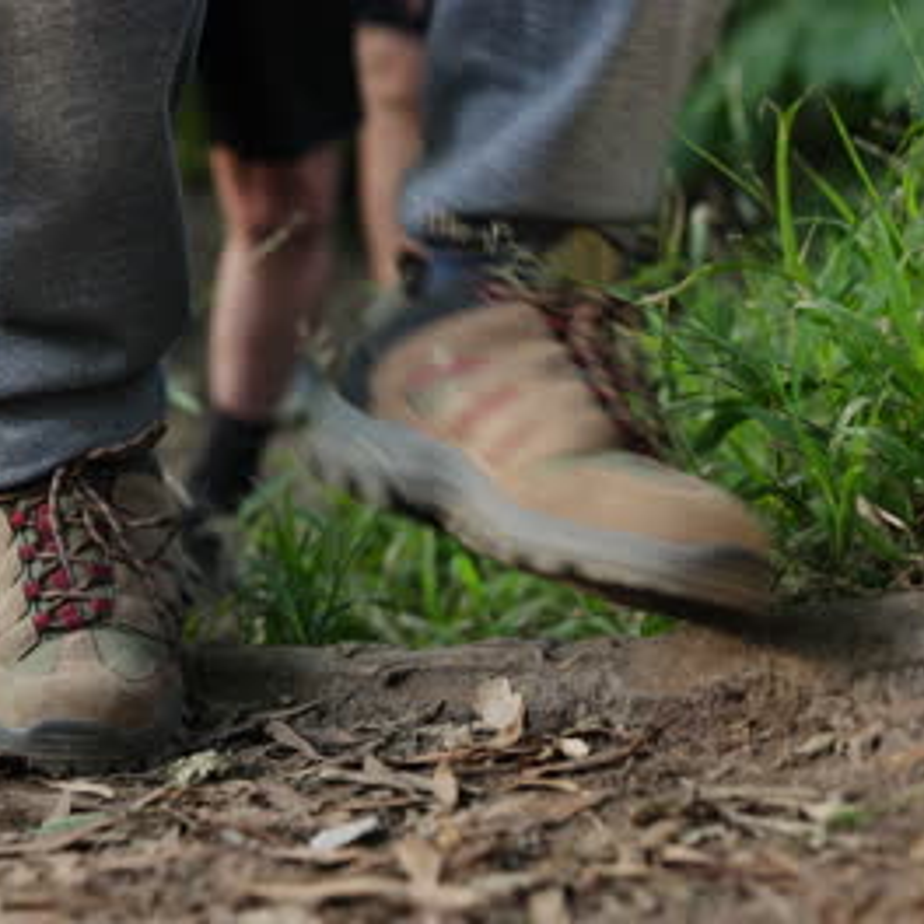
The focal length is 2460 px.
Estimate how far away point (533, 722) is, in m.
1.393
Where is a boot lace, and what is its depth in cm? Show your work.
Position in the image: (92, 547)
Edge pixels: (78, 460), (106, 624)
Span in pixels = √((106 − 78)² + (624 − 460)²) = 166 px
True span ≈ 9.7 cm
Depth = focal length × true span ÷ span in pixels = 2460 × 9.7 ÷ 166 = 143.7 cm
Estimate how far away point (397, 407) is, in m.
1.435
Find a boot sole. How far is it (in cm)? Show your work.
Position in the image: (516, 526)
Edge pixels: (306, 432), (764, 614)
Span in pixels = √((764 − 306)² + (614 − 432)²) = 493 px
True span ≈ 26.8 cm
Depth = focal length × true span ÷ span in pixels = 2460 × 26.8 ÷ 493 = 133.7 cm
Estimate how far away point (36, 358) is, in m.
1.401
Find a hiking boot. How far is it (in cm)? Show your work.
Position in the image: (533, 446)
Edge pixels: (365, 344), (768, 596)
Span in pixels = √((768 − 365)² + (596 − 344)²) = 475 px
True span ≈ 26.5 cm
Depth = focal length × true span ÷ span in pixels = 2460 × 26.5 ÷ 475 = 137.2 cm
